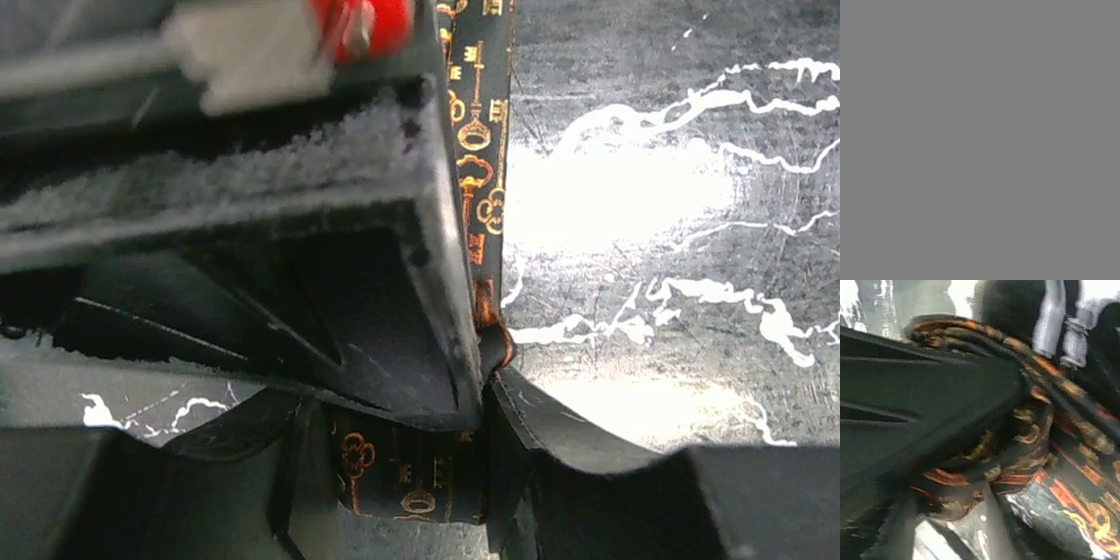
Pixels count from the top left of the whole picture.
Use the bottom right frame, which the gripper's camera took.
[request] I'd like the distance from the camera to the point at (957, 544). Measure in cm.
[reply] Maybe 33.5 cm.
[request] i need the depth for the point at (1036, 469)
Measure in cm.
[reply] It's roughly 14.7 cm from the lens.
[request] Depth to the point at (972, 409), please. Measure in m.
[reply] I'd estimate 0.123 m.
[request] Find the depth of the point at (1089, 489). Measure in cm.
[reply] About 14.5 cm from the camera.
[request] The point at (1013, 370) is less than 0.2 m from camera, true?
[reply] Yep
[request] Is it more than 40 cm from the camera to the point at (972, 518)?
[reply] Nope
